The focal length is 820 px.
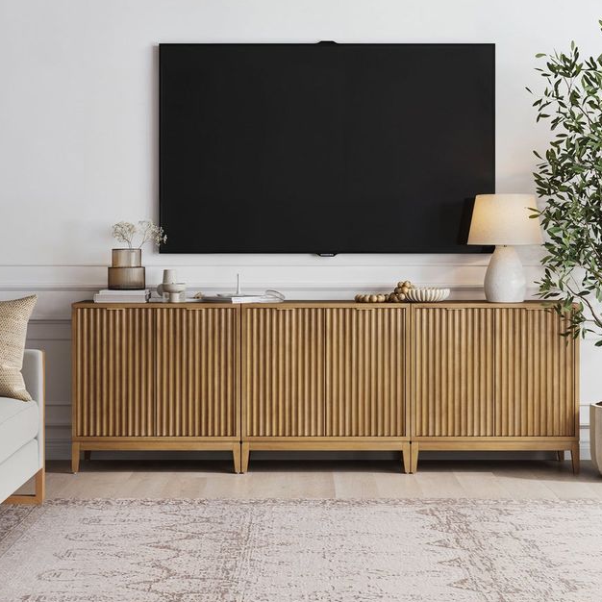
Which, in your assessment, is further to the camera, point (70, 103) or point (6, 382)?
point (70, 103)

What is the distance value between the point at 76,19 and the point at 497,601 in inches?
133

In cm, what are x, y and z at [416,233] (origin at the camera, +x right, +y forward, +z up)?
(59, 420, 35)

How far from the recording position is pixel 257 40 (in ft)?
13.7

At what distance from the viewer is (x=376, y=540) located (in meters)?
2.91

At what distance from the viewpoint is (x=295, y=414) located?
3.86m

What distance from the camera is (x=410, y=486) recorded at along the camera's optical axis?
3723 mm

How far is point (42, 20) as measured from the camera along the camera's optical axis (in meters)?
4.18

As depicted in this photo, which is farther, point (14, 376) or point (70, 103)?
point (70, 103)

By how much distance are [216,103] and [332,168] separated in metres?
0.68

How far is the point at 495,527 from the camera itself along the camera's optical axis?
3.07 m

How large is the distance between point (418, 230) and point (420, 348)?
0.67 metres

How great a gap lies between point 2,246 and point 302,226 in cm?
155

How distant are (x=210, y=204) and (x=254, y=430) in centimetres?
117

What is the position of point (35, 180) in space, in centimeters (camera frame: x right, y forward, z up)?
(-137, 421, 62)

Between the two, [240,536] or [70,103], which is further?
[70,103]

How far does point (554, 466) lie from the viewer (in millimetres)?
4107

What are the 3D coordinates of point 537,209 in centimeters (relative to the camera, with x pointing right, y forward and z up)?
(111, 387, 43)

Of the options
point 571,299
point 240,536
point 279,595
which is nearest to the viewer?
point 279,595

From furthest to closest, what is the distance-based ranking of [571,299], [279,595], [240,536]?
[571,299] → [240,536] → [279,595]

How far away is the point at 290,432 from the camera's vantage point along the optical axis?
3.86 m

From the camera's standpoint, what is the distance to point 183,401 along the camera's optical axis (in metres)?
3.86

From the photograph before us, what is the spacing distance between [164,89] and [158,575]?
2510mm
